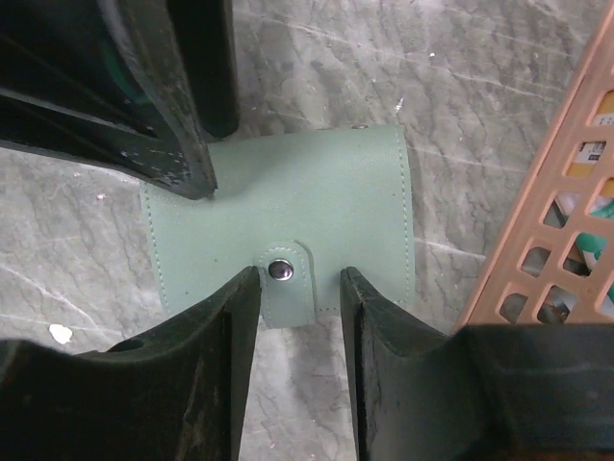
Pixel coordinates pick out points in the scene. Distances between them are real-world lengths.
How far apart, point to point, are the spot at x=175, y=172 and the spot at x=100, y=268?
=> Approx. 8.6 cm
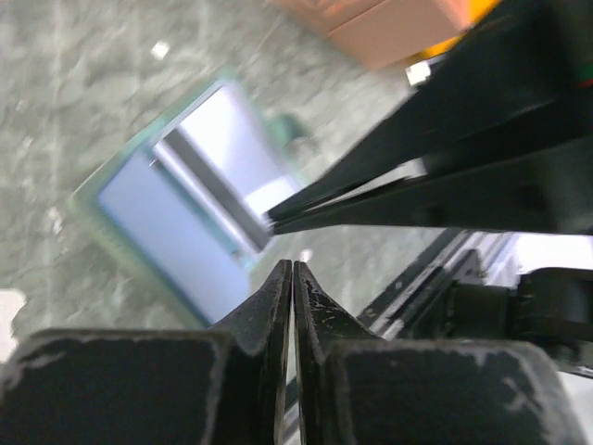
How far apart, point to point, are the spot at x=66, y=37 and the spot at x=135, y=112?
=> Approx. 4.2 cm
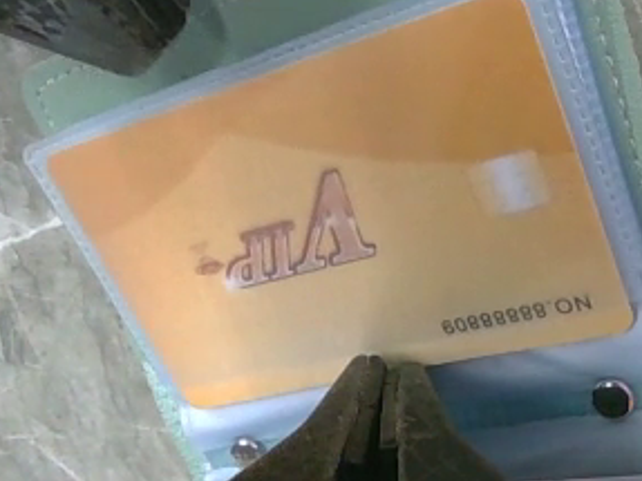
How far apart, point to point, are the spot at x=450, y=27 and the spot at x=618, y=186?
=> Approx. 3.3 cm
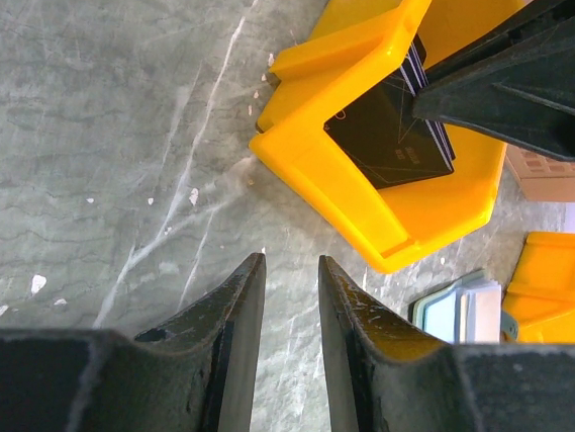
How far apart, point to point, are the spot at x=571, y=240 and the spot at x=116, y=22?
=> Approx. 54.0 cm
